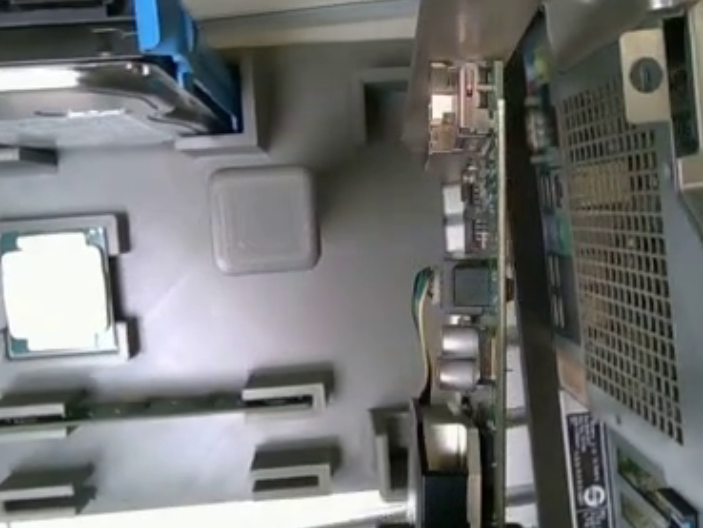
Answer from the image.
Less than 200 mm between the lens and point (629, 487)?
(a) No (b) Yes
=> a
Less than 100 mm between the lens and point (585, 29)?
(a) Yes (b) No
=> b
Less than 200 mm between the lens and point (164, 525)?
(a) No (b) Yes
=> a
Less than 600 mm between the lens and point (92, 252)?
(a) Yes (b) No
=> a
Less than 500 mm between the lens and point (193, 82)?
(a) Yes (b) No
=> a
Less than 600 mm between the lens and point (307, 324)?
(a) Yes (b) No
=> a
